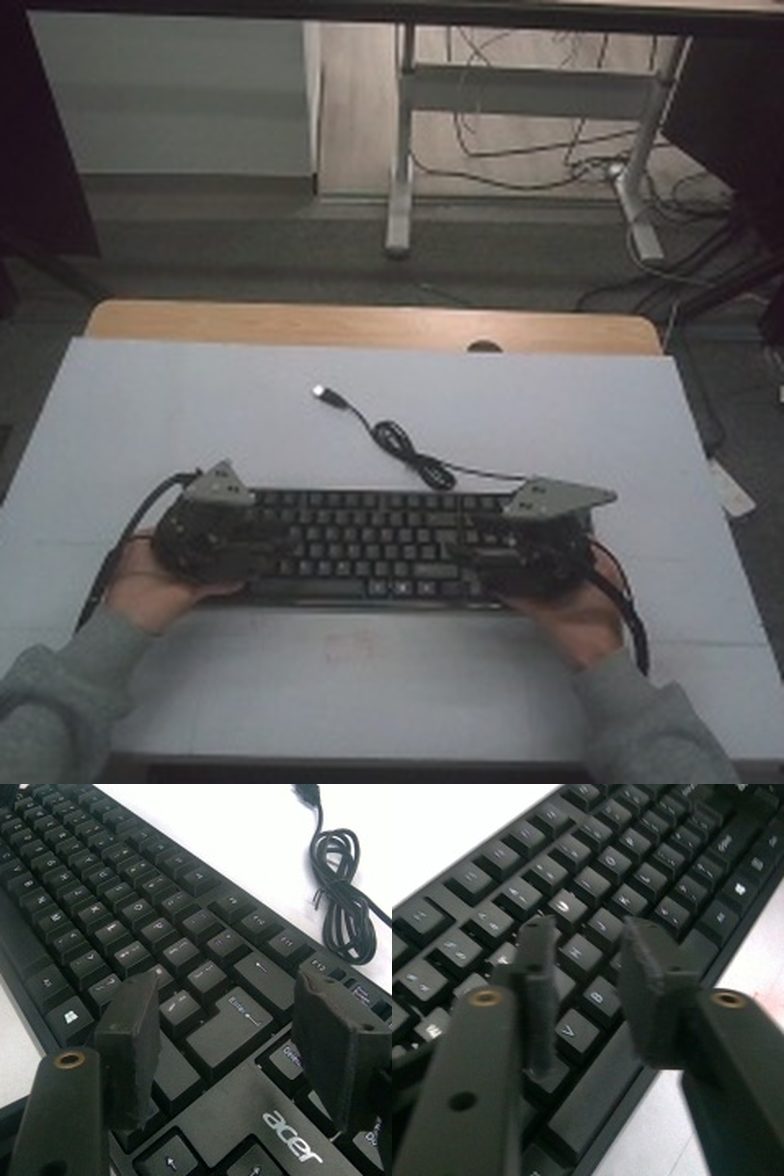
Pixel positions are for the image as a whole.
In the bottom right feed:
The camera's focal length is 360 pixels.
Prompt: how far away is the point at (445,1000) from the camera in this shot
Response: 133 mm

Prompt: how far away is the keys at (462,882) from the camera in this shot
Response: 152 mm

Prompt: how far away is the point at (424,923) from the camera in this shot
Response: 140 mm

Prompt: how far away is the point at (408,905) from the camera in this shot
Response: 145 mm

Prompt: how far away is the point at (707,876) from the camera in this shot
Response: 184 mm

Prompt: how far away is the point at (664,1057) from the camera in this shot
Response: 88 mm

